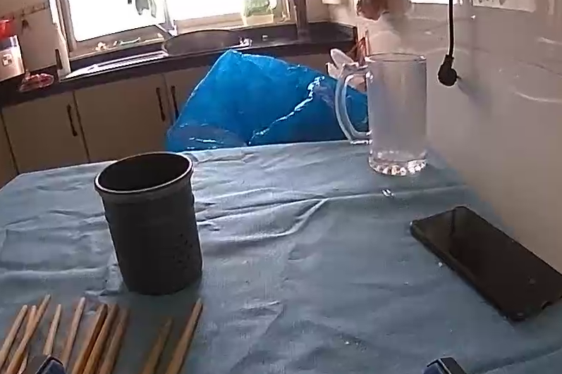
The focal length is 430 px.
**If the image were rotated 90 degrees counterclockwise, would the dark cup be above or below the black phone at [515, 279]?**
below

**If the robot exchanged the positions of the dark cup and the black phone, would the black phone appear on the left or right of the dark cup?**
left

